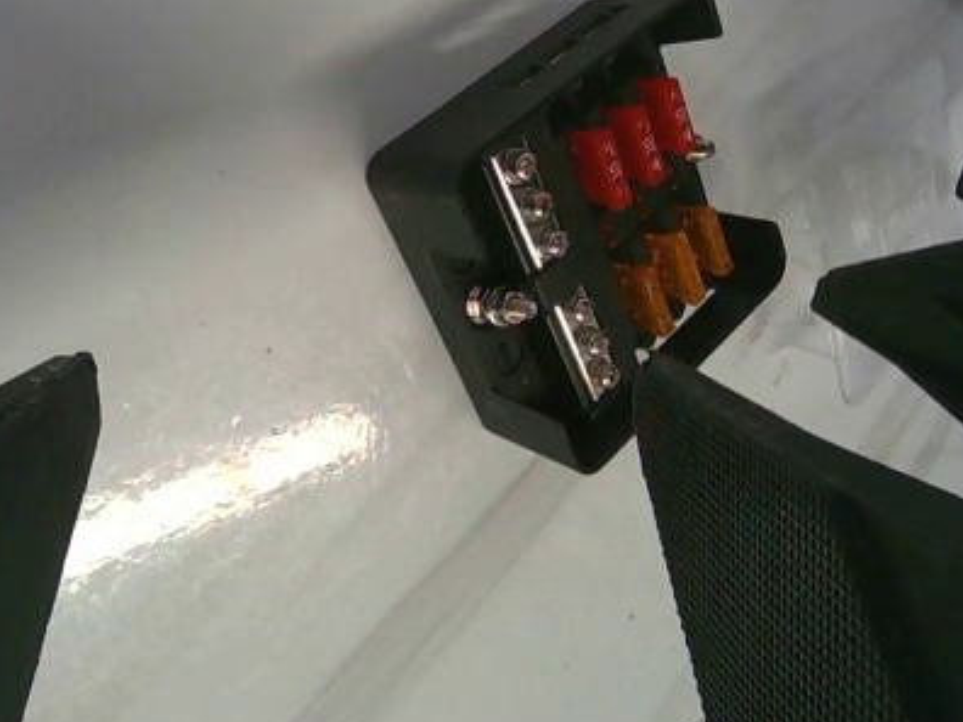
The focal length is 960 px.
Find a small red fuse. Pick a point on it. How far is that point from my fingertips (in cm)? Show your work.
Where the fingertips would meet: at (326, 366), depth: about 15.0 cm
Small red fuse: at (594, 149), depth: about 21.0 cm
Ahead = object depth - fingertip depth = 21.0 - 15.0 = 6.0 cm
Right of the fingertips: about 5.6 cm
Down from the fingertips: about -4.0 cm
Distance = sqrt(ahead^2 + right^2 + down^2) = sqrt(6.0^2 + 5.6^2 + (-4.0)^2) = 9.1 cm
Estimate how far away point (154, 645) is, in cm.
20.3
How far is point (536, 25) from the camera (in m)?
0.237
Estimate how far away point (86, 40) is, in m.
0.178
